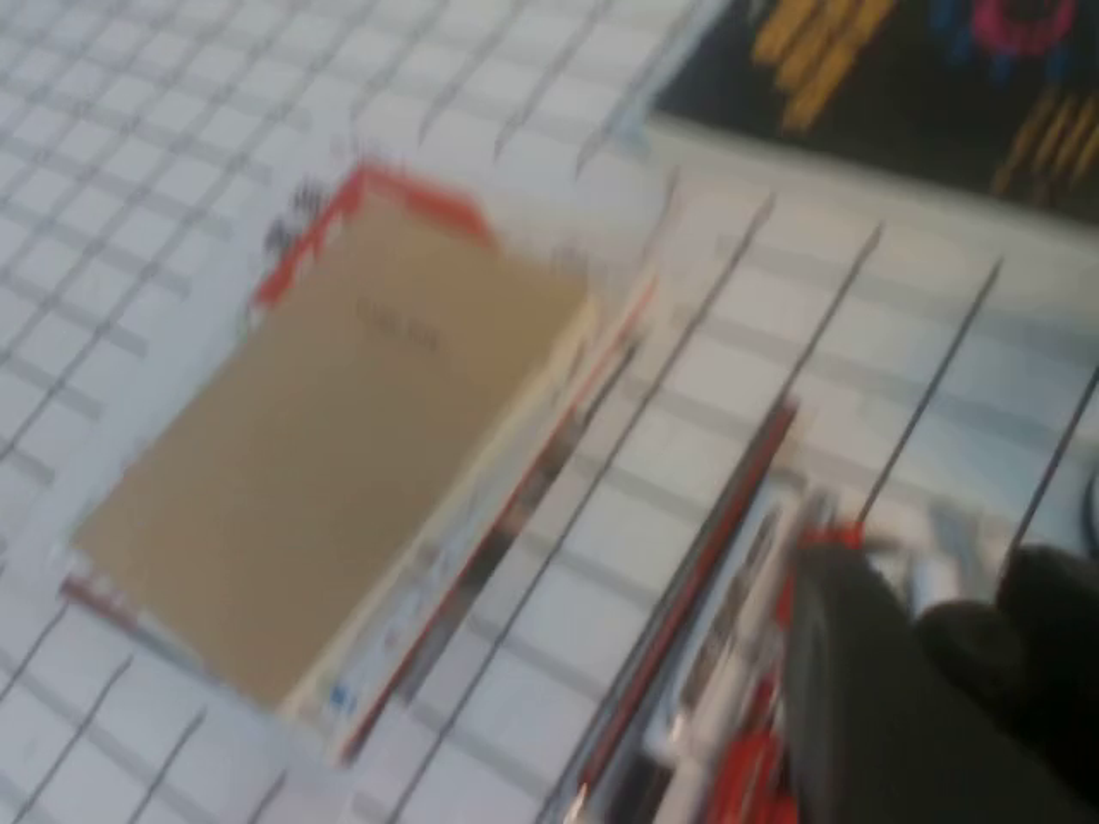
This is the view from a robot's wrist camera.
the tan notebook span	8 inches
